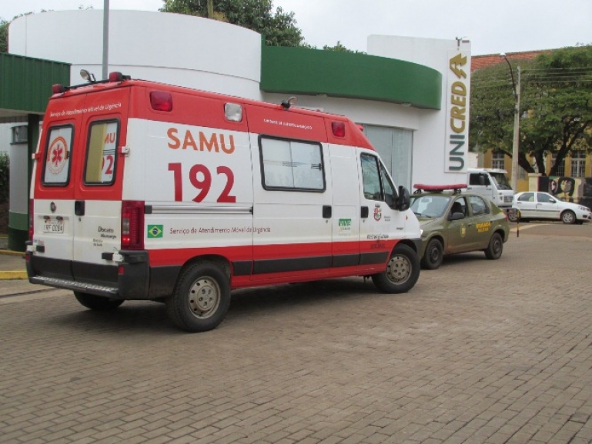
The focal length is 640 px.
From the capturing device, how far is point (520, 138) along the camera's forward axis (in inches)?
1765

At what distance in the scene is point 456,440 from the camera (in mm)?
4277

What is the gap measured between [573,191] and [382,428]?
132 feet

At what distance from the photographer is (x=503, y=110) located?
45.7 m

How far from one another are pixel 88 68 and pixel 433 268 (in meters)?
9.32

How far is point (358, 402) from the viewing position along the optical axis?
16.4 ft

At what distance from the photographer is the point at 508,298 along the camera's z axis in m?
9.62

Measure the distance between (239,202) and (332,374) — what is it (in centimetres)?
267

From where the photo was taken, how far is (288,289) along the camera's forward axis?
1050 cm

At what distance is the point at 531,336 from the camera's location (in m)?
7.17

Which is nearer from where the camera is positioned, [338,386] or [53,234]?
[338,386]

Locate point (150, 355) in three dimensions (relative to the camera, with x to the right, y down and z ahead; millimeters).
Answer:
(-1422, 1309, 6255)

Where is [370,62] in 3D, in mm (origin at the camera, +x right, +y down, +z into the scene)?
(2293, -4894, 19655)

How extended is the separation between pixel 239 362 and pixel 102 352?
1.42 metres

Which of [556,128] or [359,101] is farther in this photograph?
[556,128]

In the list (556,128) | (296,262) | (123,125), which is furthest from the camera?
(556,128)

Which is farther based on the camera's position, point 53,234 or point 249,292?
point 249,292

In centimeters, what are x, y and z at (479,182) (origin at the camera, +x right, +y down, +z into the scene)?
(869, -185, 3023)

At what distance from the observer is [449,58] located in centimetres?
2336

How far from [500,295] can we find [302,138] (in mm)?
4015

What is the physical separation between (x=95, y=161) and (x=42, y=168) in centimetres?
107

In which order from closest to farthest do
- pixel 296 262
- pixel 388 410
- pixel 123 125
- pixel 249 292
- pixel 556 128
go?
1. pixel 388 410
2. pixel 123 125
3. pixel 296 262
4. pixel 249 292
5. pixel 556 128

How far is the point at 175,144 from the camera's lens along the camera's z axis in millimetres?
6895
